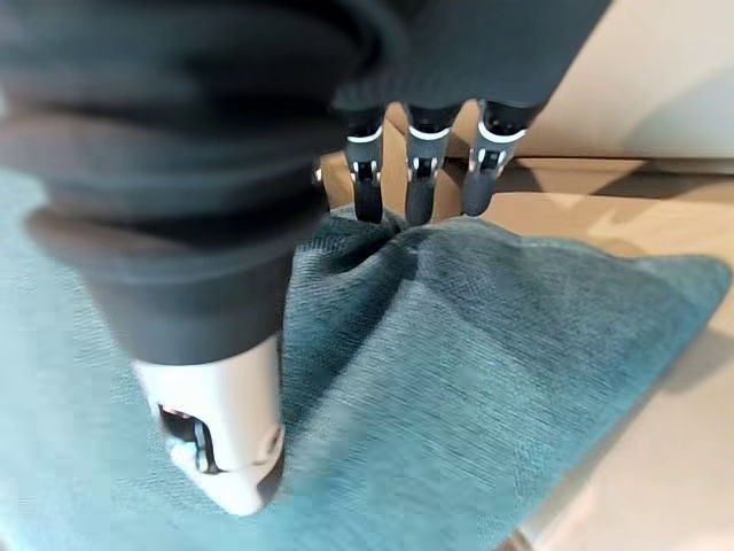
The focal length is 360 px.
<question>camera to the spot at pixel (120,67) distance pls</question>
<answer>The distance between the lens and the spot at pixel (120,67) is 4.1cm.</answer>
<question>Camera distance of the spot at pixel (446,466)?</question>
<answer>The estimated depth of the spot at pixel (446,466) from the camera is 12.4cm.</answer>
<question>Is the distance from the camera to the spot at pixel (583,300) smaller than the distance from the camera to the spot at pixel (551,18)?</question>
<answer>no</answer>
<question>Distance of the spot at pixel (244,122) from the lens?</question>
<answer>The camera sees the spot at pixel (244,122) at a depth of 4.8cm.</answer>
<question>Could you estimate how far the spot at pixel (147,377) is from the camera?</question>
<answer>The spot at pixel (147,377) lies at roughly 6.8cm from the camera.</answer>
<question>What's the distance to the spot at pixel (512,303) from the camera position?</question>
<answer>The depth at the spot at pixel (512,303) is 13.3cm.</answer>
<question>Distance between the spot at pixel (446,466) and the spot at pixel (583,300) please</question>
<answer>The estimated distance from the spot at pixel (583,300) to the spot at pixel (446,466) is 7.8cm.</answer>
